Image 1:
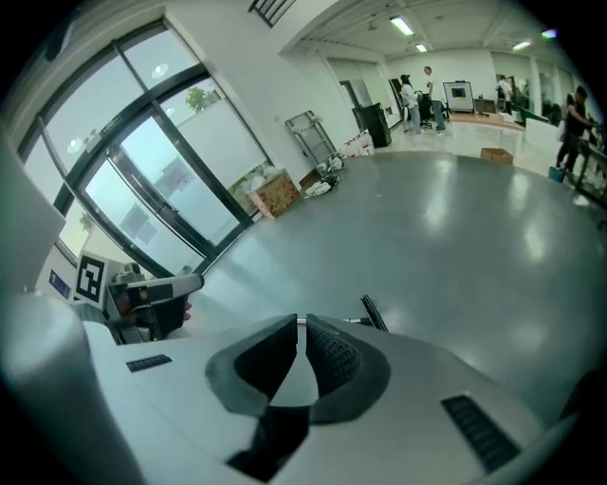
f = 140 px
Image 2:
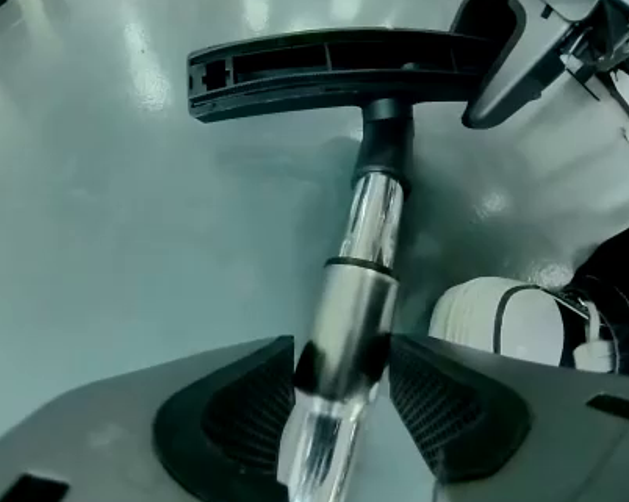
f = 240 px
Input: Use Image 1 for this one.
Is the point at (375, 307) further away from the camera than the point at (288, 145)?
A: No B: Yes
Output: A: No
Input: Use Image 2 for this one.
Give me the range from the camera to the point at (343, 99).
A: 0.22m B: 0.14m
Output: B: 0.14m
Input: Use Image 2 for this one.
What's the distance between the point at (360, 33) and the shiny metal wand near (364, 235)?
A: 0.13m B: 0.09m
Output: A: 0.13m
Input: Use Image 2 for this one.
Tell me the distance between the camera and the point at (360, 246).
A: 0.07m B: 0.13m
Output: B: 0.13m
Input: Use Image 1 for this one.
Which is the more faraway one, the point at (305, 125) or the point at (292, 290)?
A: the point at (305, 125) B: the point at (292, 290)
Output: A: the point at (305, 125)
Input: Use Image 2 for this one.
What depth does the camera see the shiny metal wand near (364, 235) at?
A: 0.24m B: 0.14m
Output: B: 0.14m
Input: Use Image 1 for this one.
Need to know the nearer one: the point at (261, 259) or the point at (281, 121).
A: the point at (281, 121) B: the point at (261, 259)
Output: B: the point at (261, 259)
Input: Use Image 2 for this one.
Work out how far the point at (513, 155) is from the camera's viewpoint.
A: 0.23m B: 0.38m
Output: A: 0.23m
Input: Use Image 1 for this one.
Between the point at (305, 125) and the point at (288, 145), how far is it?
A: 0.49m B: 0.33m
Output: A: 0.49m
